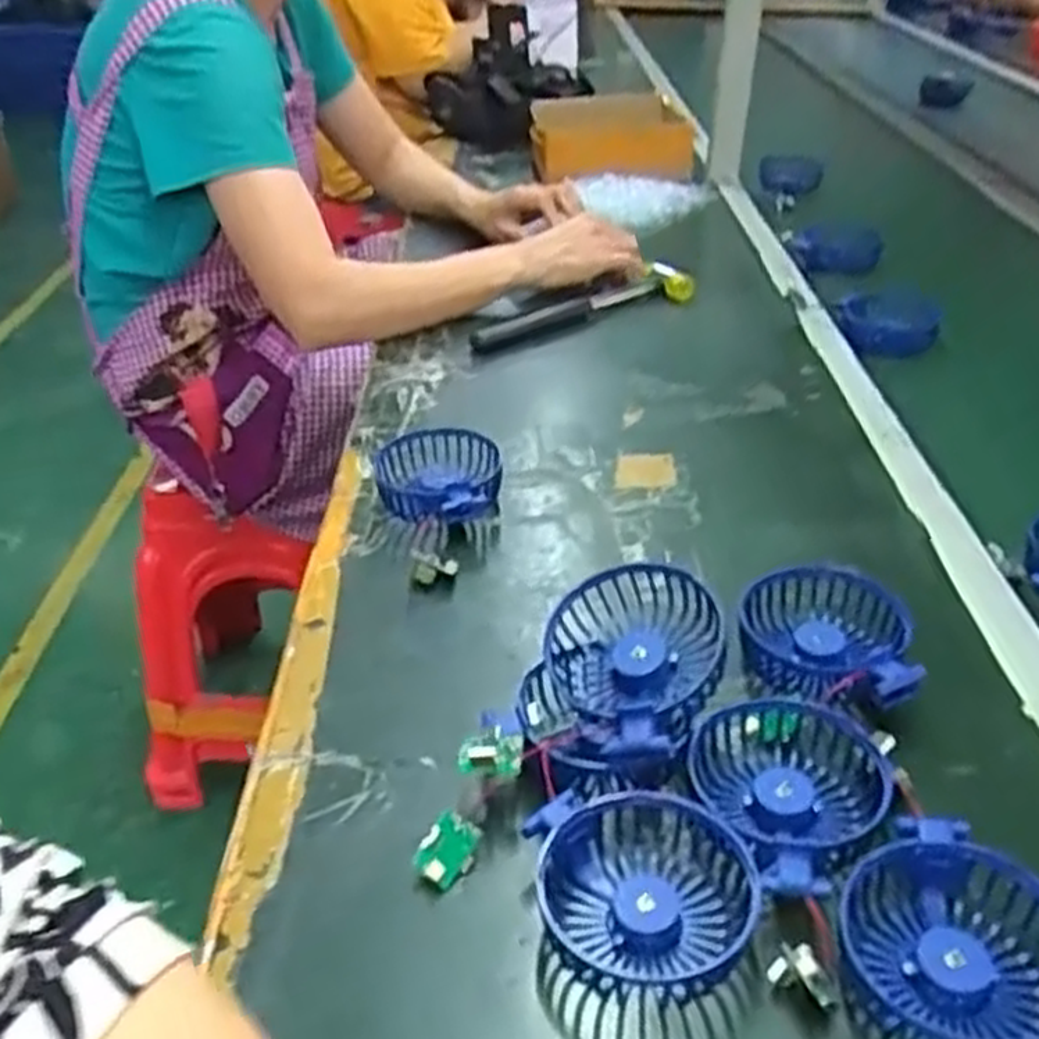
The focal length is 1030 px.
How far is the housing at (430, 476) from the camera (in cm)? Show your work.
Edge pixels: (374, 476), (502, 476)
Real span ≈ 9.0 cm
Span in the image = 502 - 374 = 128 px
Distance from the camera = focal length × real span / span in the image = 1030 × 9.0 / 128 = 72.4 cm
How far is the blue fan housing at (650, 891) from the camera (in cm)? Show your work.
Edge pixels: (536, 894), (763, 894)
Real span ≈ 9.7 cm
Span in the image = 763 - 536 = 227 px
Distance from the camera = focal length × real span / span in the image = 1030 × 9.7 / 227 = 44.0 cm
